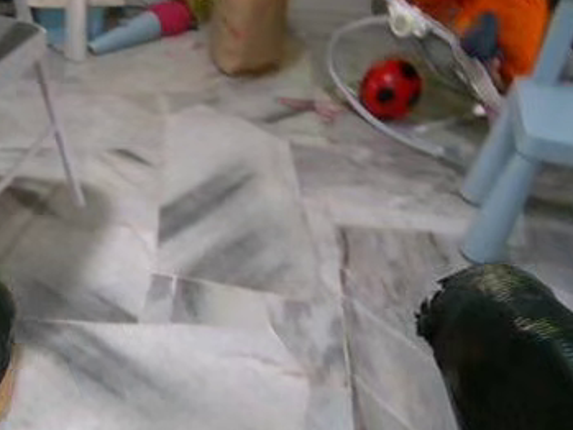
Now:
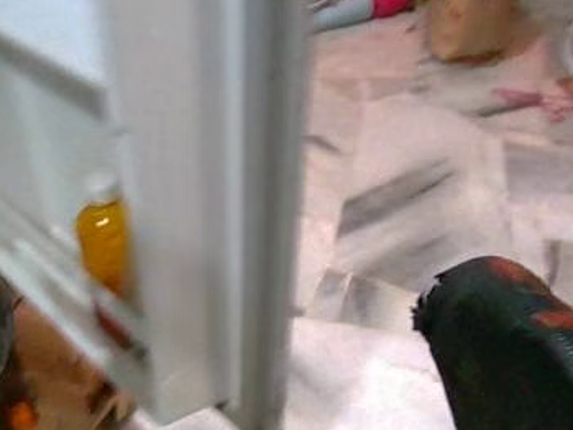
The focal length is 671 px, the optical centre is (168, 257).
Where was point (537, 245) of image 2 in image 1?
[330, 232]
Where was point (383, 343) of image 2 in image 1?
[215, 337]
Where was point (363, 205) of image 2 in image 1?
[178, 211]
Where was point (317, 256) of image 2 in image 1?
[142, 264]
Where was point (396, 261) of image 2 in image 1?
[214, 260]
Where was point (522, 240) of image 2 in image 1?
[318, 229]
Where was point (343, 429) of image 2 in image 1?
[192, 422]
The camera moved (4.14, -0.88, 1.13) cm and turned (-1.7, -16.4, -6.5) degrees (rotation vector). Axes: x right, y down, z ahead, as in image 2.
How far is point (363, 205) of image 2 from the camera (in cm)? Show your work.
In image 1: (178, 211)
Lens distortion: small
Without the rotation = (178, 211) rotated by (1.7, 16.4, 6.5) degrees = (383, 201)
Parallax in x = 383 - 363 = 20 px
Pixels from centre = 383 - 168 = 215 px
Depth = (focal length × move right - pixels from centre × move ahead) / parallax = (671 × 4.14 - 215 × 1.13) / 20 = (2777.94 - 242.95) / 20 = 2534.99 / 20 = 126.7 cm
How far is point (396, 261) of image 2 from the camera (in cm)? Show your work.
In image 1: (214, 260)
Lens distortion: small
Without the rotation = (214, 260) rotated by (1.7, 16.4, 6.5) degrees = (417, 256)
Parallax in x = 417 - 396 = 21 px
Pixels from centre = 417 - 168 = 249 px
Depth = (focal length × move right - pixels from centre × move ahead) / parallax = (671 × 4.14 - 249 × 1.13) / 21 = (2777.94 - 281.37) / 21 = 2496.57 / 21 = 118.9 cm
